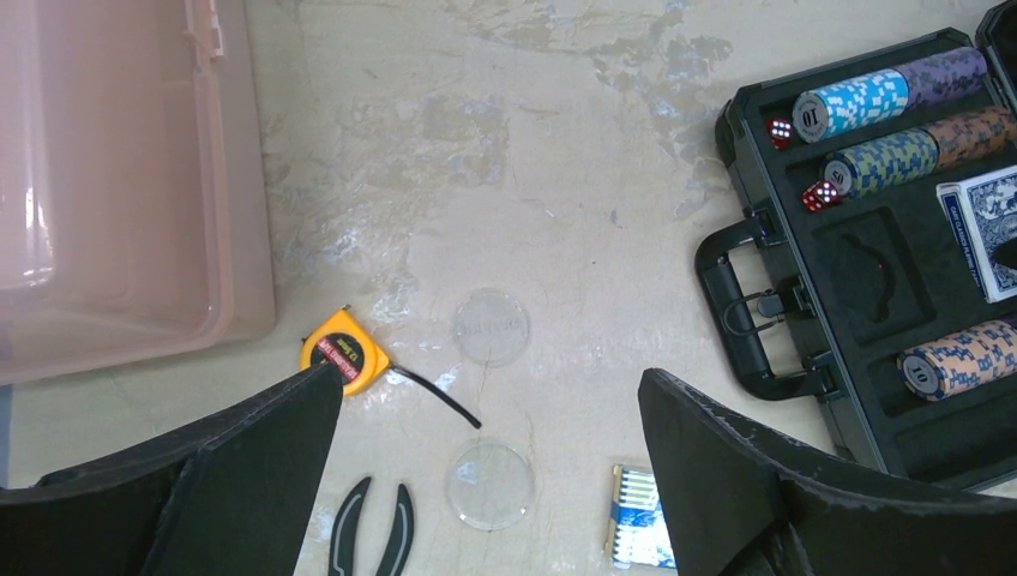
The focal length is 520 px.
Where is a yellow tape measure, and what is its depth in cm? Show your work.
Position in the image: (341, 345)
Edge pixels: (317, 330), (366, 387)
Span in pixels = sqrt((366 - 317)**2 + (387 - 330)**2) = 75 px
Physical span ~ 5.7 cm
Depth = focal length * physical span / span in pixels = 520 * 5.7 / 75 = 39.5 cm
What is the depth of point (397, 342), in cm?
40.9
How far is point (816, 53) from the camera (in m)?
0.464
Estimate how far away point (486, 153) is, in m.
0.436
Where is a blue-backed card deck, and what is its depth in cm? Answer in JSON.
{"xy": [976, 198], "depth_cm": 37.7}
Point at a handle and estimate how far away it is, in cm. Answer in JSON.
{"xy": [771, 387], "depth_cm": 39.3}
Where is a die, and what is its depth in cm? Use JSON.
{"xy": [778, 126], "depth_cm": 39.9}
